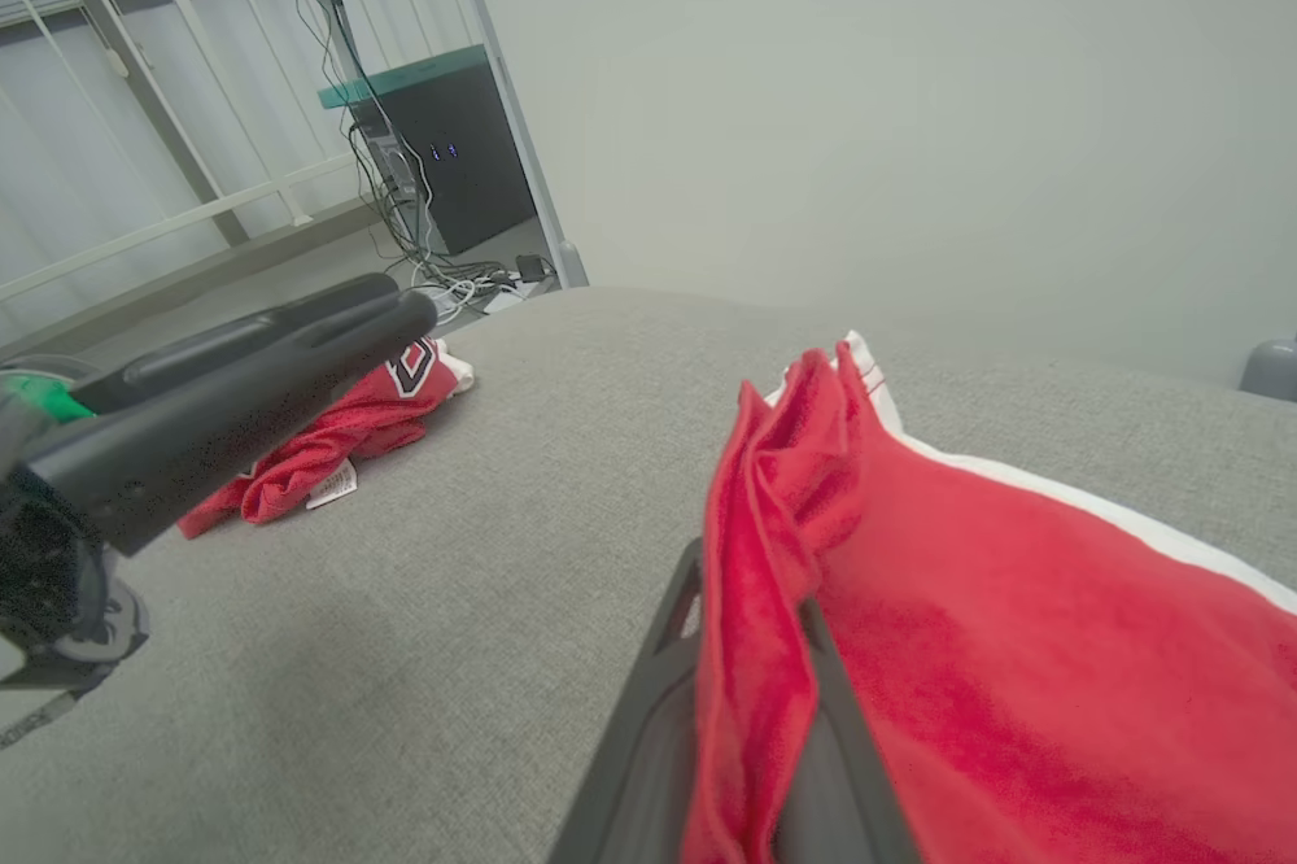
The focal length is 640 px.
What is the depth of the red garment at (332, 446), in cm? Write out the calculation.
Physical size ~ 12.6 cm
Endpoints: (238, 510), (449, 368)
Size in pixels = sqrt((449 - 238)**2 + (510 - 368)**2) = 254 px
Depth = focal length * physical size / size in pixels = 640 * 12.6 / 254 = 31.7 cm
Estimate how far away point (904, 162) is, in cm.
62.2
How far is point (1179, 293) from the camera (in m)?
0.529
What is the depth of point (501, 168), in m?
2.160
